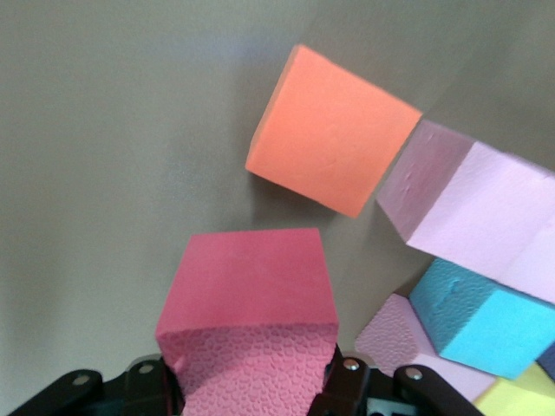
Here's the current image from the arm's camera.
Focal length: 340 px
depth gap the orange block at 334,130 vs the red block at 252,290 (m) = 0.025
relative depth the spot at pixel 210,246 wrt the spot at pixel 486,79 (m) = -0.050
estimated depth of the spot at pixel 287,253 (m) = 0.142
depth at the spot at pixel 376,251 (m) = 0.250
